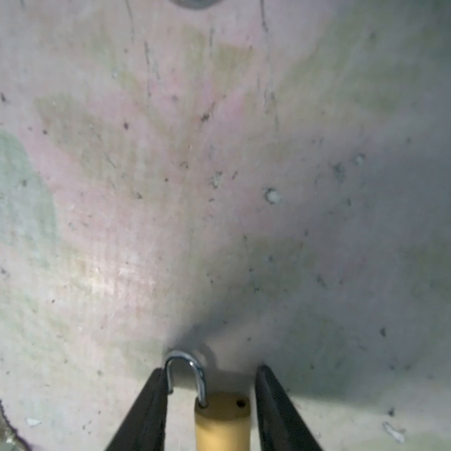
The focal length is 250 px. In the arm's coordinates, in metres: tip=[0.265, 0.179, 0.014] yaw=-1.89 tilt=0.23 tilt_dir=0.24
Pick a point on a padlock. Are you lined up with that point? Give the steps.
Padlock: at (221, 423)
Going straight down, the gripper lands at: (205, 376)
Offset right in the image ≈ 0.007 m
Offset up in the image ≈ -0.012 m
Image right, in the arm's axes = (cos(yaw), sin(yaw)) = (cos(-1.89), sin(-1.89)) = (-0.314, -0.949)
Image up, in the arm's axes = (-sin(yaw), cos(yaw)) = (0.949, -0.314)
Move = offset right × image right + offset up × image up = 0.007 × (-0.314, -0.949) + (-0.012) × (0.949, -0.314) = (-0.014, -0.003) m
Goal = tip + move = (0.265, 0.179) + (-0.014, -0.003) = (0.251, 0.176) m
Distance to move = √((-0.014)² + (-0.003)²) = 0.014 m
Lined up (within 0.02 m)? 0.014 < 0.02, so yes
